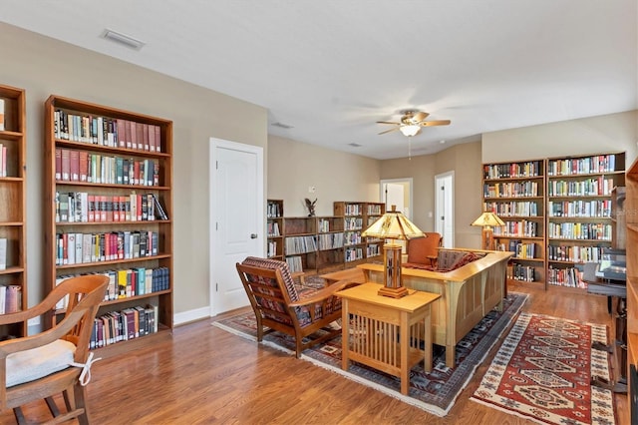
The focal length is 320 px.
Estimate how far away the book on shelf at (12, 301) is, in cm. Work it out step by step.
Opposite edges: (10, 285), (10, 313)
Physical span ≈ 21.1 cm
Span in the image = 313 - 285 = 28 px
Distance from the camera = focal length * physical span / span in the image = 320 * 21.1 / 28 = 241.1 cm
